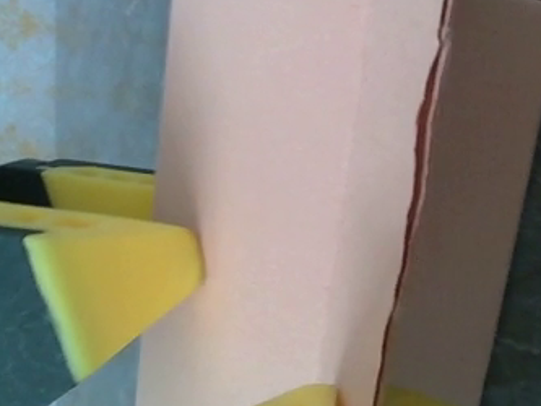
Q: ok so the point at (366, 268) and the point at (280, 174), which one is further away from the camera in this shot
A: The point at (280, 174).
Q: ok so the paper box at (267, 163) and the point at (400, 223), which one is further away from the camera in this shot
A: The paper box at (267, 163).
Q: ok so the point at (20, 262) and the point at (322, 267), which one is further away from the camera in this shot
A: The point at (20, 262).
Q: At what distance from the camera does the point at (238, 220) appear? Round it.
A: Approximately 0.14m.
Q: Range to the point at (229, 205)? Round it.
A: Approximately 0.15m.
